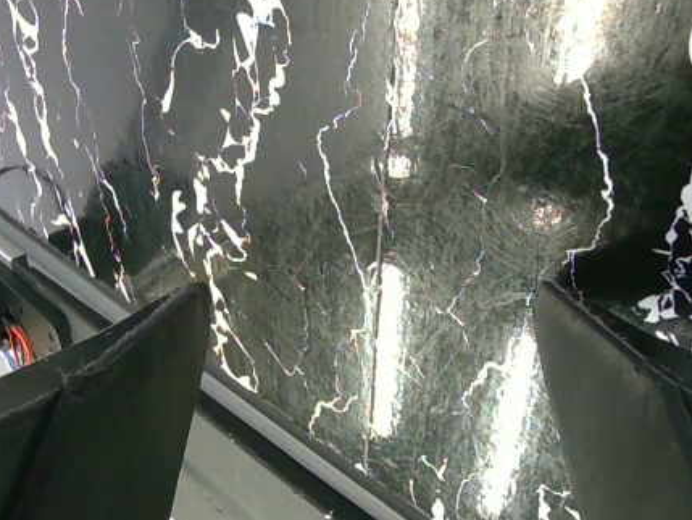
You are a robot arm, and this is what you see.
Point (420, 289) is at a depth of 7 inches.
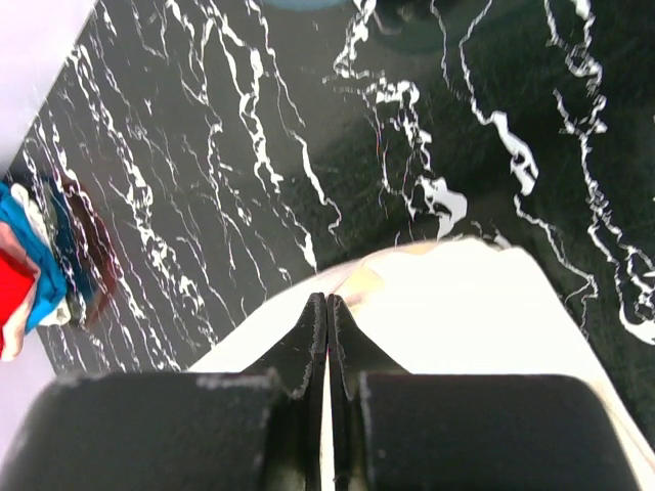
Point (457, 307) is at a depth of 11 inches.
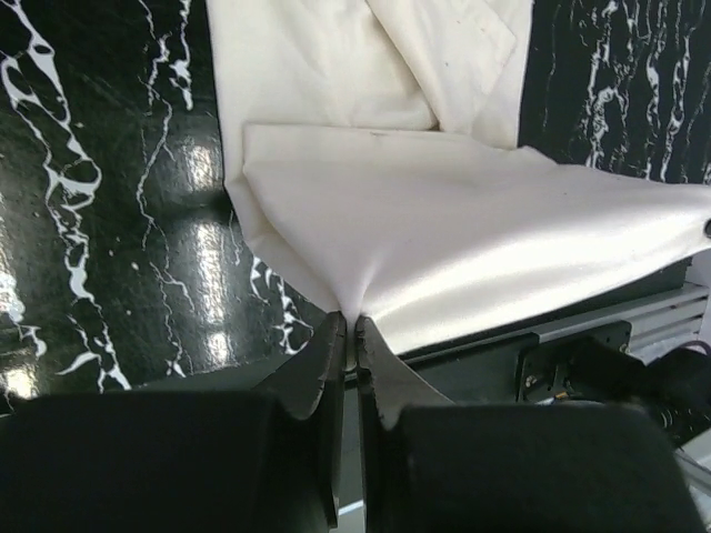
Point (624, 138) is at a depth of 18 inches.
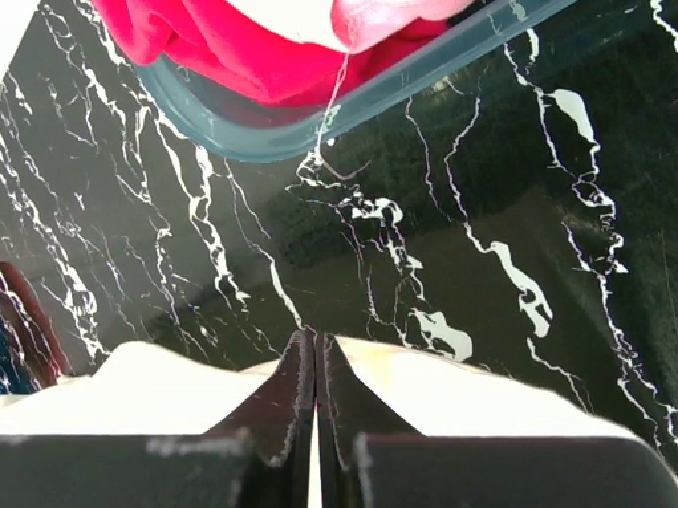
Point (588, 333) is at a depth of 10 inches.
